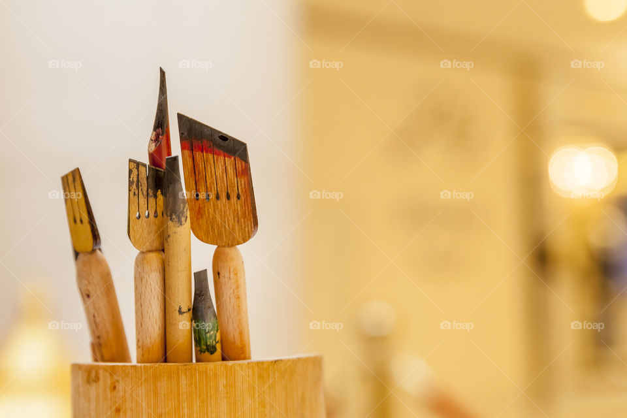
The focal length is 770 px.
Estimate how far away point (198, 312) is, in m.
0.30
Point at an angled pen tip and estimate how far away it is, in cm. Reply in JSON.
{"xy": [160, 127], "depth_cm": 31.5}
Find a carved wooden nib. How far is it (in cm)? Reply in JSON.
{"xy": [217, 184], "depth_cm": 30.1}
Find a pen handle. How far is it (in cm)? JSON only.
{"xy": [101, 308], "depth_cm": 31.0}
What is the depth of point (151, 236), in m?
0.30
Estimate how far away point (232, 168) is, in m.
0.30
